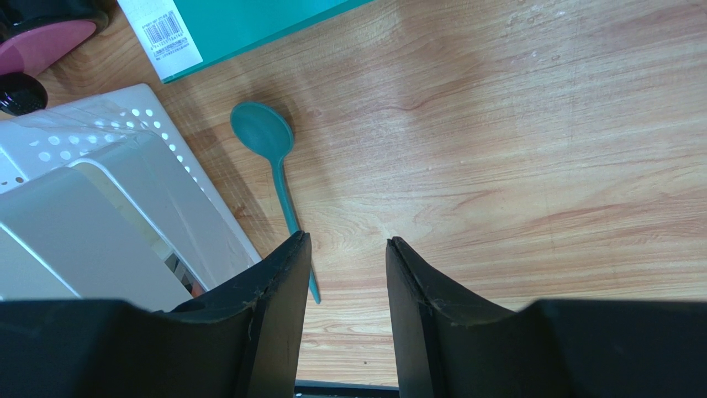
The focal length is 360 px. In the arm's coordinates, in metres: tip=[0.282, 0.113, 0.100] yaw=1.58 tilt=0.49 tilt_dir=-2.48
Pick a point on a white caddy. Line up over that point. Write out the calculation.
White caddy: pixel (109, 207)
Where the gripper would land: (392, 160)
Error right in the image ~ -0.115 m
Error up in the image ~ 0.005 m (measured in the arm's xy plane; from this camera angle, the point appears below the landing spot)
Image right, in the arm's axes = (cos(yaw), sin(yaw)) = (cos(1.58), sin(1.58)) = (-0.009, 1.000)
Image up, in the arm's axes = (-sin(yaw), cos(yaw)) = (-1.000, -0.009)
Move = error right * image right + error up * image up = -0.115 * (-0.009, 1.000) + 0.005 * (-1.000, -0.009) = (-0.004, -0.115) m
New position = tip + move = (0.282, 0.113) + (-0.004, -0.115) = (0.278, -0.002) m
Length of the move = sqrt((-0.004)**2 + (-0.115)**2) = 0.115 m
Lined up before moving (within 0.02 m)? 0.115 >= 0.02, so no
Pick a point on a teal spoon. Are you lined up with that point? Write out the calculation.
Teal spoon: pixel (273, 157)
Where the gripper would land: (392, 160)
Error right in the image ~ -0.081 m
Error up in the image ~ -0.004 m
Image right, in the arm's axes = (cos(yaw), sin(yaw)) = (cos(1.58), sin(1.58)) = (-0.009, 1.000)
Image up, in the arm's axes = (-sin(yaw), cos(yaw)) = (-1.000, -0.009)
Move = error right * image right + error up * image up = -0.081 * (-0.009, 1.000) + (-0.004) * (-1.000, -0.009) = (0.005, -0.081) m
New position = tip + move = (0.282, 0.113) + (0.005, -0.081) = (0.287, 0.032) m
Length of the move = sqrt(0.005**2 + (-0.081)**2) = 0.081 m
Lined up (within 0.02 m)? 0.081 >= 0.02, so no
